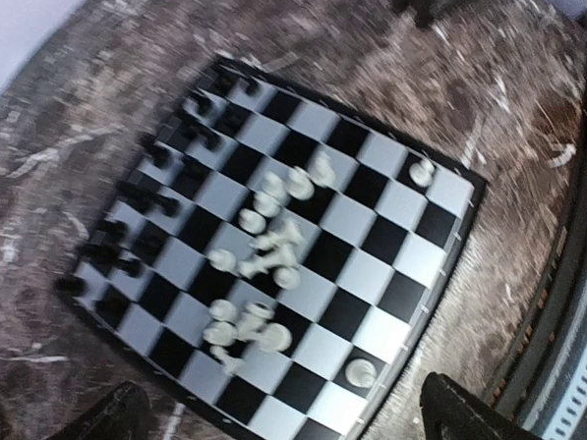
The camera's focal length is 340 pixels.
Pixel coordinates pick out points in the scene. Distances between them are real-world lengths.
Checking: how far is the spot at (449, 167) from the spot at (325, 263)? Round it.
~13 centimeters
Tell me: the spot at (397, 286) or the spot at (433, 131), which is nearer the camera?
The spot at (397, 286)
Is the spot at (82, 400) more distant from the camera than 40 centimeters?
No
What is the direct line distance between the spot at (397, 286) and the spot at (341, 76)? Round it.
~20 centimeters
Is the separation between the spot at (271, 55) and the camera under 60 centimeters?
Yes
